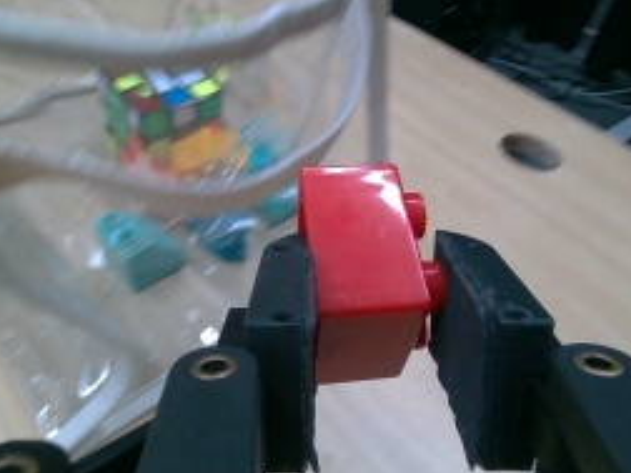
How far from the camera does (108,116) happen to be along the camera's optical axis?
1.091 feet

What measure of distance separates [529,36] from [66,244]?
2.24 m

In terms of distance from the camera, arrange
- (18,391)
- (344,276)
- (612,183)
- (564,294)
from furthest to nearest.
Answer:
(612,183) → (564,294) → (18,391) → (344,276)

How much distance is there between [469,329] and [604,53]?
2250 mm

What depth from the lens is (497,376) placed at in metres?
0.07

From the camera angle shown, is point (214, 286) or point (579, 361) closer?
point (579, 361)

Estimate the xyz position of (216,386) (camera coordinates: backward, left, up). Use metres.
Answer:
(-0.065, 0.012, -0.018)

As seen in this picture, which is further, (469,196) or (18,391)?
(469,196)

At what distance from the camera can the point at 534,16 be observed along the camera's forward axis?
2.10 m

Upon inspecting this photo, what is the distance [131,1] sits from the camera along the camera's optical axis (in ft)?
1.69

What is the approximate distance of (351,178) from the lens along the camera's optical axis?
0.11m

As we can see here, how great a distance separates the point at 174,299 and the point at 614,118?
1911 millimetres

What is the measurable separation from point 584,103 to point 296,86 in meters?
1.73

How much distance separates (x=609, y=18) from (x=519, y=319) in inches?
88.71

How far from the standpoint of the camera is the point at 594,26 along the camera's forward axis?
6.731 ft

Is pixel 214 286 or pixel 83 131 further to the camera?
pixel 83 131

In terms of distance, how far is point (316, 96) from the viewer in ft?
1.42

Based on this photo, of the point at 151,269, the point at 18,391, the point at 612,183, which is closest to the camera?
the point at 18,391

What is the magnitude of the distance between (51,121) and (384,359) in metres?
0.35

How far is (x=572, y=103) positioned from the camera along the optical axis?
183.9 cm

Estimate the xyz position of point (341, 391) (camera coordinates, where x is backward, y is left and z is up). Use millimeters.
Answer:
(-259, -13, -74)

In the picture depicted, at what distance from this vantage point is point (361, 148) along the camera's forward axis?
1.309 feet

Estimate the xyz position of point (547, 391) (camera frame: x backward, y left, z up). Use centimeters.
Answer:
(-6.9, -3.0, -2.0)
